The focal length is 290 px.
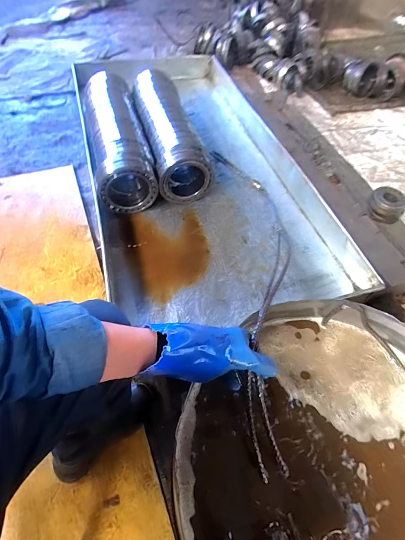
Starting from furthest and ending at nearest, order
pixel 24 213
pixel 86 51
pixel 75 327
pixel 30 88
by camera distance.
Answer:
pixel 86 51, pixel 30 88, pixel 24 213, pixel 75 327

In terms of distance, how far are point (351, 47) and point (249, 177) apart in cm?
139.5

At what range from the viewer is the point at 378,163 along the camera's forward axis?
1329 mm

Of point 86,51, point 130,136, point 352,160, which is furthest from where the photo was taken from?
point 86,51

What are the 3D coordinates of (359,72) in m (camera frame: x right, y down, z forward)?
(0.787, -0.989, 1.449)

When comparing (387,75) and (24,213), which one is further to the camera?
(387,75)

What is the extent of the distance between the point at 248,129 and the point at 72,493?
1297 mm

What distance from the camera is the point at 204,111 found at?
130.9 centimetres

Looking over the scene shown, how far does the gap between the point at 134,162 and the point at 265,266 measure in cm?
50.4

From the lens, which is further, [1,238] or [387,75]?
[387,75]

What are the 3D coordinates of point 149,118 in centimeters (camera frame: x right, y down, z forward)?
(-19.0, -53.9, 102.9)

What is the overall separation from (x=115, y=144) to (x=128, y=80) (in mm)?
720

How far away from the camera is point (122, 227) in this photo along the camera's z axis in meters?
1.005

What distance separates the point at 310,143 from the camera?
1.172 metres

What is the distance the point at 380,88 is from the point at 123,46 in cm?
160.6

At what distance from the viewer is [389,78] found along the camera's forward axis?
4.802 feet

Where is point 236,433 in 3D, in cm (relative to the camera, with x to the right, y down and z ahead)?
(6.0, 28.4, 50.2)

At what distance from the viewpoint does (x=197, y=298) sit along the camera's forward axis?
2.693 feet

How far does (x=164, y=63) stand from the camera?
138.7 cm

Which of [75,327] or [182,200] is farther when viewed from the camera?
[182,200]

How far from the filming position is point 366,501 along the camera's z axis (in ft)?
1.521

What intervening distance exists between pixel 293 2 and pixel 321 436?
209.1cm

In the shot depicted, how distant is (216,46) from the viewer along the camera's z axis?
155.4 cm
